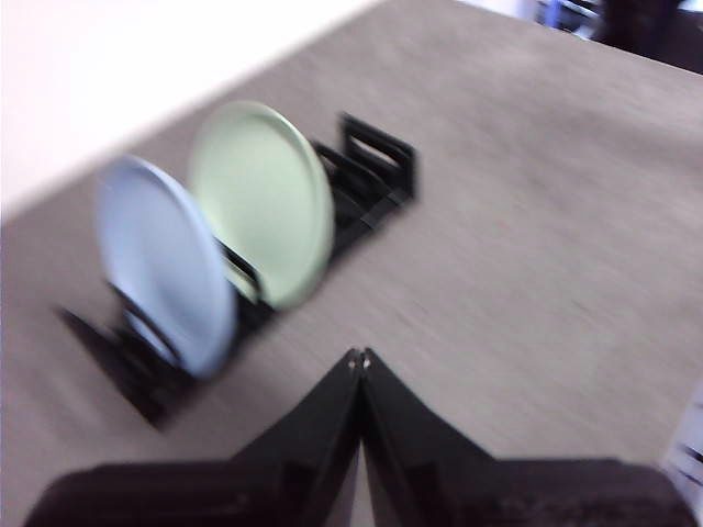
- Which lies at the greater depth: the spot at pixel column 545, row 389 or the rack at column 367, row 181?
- The rack at column 367, row 181, it's more distant.
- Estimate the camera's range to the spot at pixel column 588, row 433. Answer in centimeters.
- Roughly 43.8 cm from the viewpoint.
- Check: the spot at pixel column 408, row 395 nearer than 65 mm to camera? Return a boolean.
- False
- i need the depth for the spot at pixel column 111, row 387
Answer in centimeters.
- About 51.1 cm.
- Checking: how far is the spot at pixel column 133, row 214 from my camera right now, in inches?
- Around 19.8 in.
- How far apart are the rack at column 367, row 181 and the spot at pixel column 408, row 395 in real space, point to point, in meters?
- About 0.501 m.
